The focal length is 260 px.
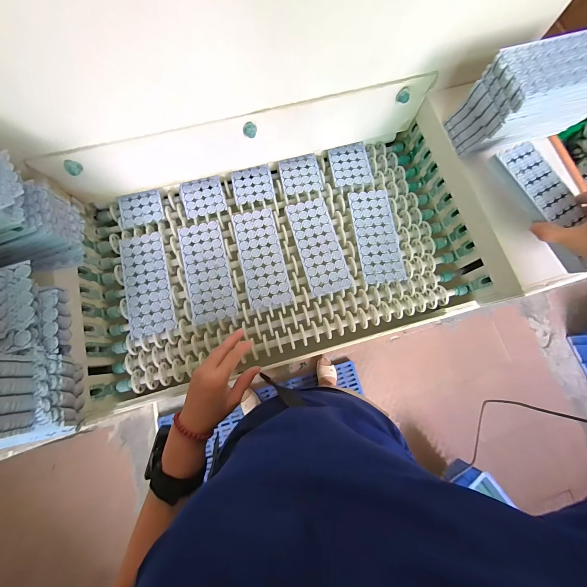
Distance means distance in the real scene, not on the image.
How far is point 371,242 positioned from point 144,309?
45.9cm

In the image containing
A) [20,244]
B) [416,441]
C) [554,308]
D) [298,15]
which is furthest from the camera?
[554,308]

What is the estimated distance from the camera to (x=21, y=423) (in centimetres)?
28.0

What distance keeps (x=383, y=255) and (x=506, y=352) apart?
4.412ft

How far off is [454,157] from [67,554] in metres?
2.312

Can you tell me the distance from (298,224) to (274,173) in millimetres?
144

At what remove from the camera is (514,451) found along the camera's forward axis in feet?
3.963

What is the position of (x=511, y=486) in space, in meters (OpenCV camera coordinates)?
(0.996, 0.884, 1.197)

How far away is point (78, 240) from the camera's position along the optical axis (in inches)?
16.23

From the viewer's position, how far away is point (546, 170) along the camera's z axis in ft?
1.283

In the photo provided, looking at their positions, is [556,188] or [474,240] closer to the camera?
[556,188]

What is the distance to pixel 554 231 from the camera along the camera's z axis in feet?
1.159

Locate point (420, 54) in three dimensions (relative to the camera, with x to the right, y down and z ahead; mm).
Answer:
(217, -408, 446)

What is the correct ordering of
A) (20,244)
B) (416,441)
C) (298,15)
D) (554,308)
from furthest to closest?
(554,308)
(416,441)
(298,15)
(20,244)

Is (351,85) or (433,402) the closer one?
(351,85)

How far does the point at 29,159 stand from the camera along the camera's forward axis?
40.8cm

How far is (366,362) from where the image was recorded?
1365mm

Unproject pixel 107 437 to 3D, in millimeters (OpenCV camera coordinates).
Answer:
(-956, 740, 1349)

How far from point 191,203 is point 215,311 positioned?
23.8 centimetres

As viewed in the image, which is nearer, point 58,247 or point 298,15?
point 58,247

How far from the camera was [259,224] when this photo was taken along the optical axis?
536mm

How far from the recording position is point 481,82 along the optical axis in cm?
38.8

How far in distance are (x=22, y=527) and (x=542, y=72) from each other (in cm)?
246.0
